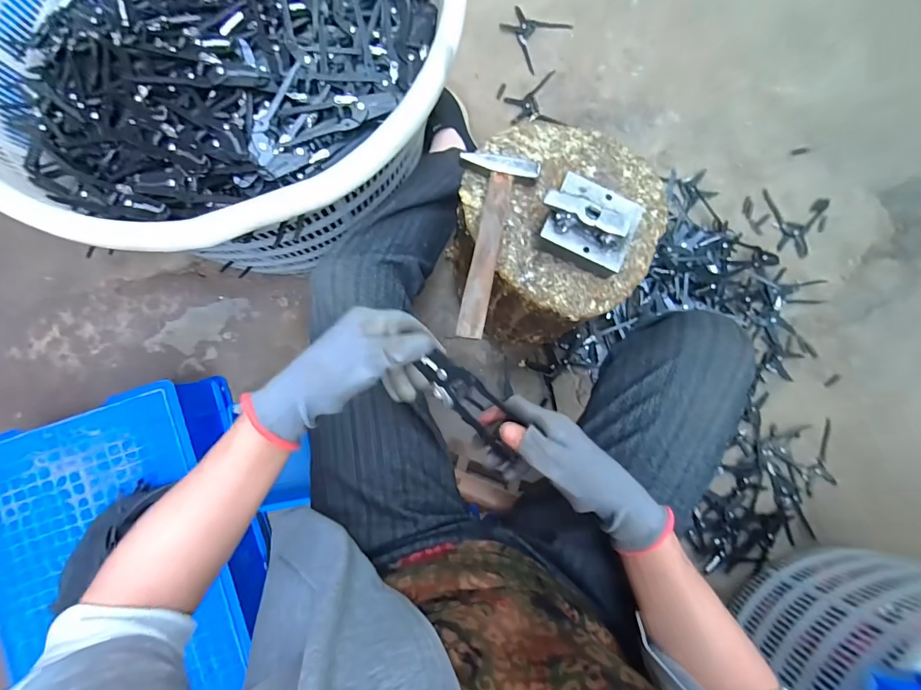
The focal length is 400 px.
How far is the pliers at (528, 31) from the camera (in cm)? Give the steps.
Edge pixels: (571, 24), (530, 74)
Actual size across the line of sight: about 13.6 cm
Apparent size = sqrt((571 - 530)^2 + (74 - 24)^2) = 65 px
Distance from the camera = focal length * actual size / apparent size = 400 * 13.6 / 65 = 83.7 cm
